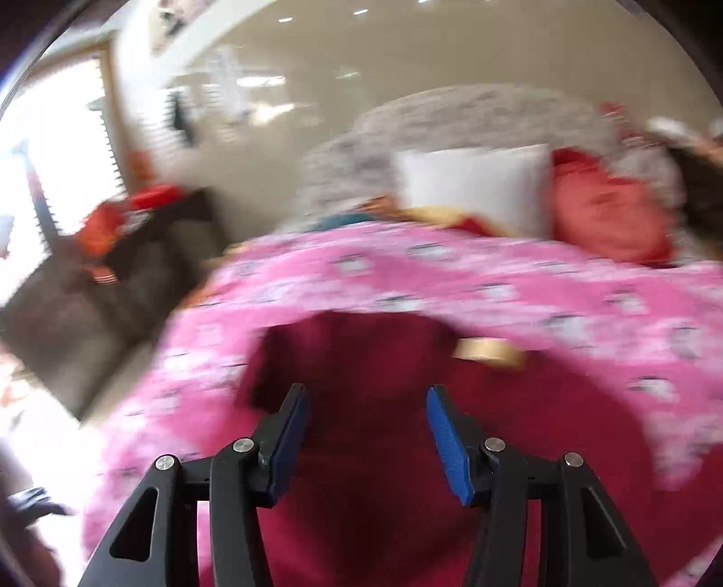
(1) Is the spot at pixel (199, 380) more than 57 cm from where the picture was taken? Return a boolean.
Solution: false
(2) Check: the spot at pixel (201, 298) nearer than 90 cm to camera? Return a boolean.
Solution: true
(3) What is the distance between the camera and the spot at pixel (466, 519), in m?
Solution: Approximately 0.149 m.
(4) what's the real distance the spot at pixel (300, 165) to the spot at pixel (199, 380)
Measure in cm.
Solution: 116.4 cm
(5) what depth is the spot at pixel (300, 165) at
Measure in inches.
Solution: About 45.5 in.
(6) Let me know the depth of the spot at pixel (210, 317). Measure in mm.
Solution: 404 mm, roughly.
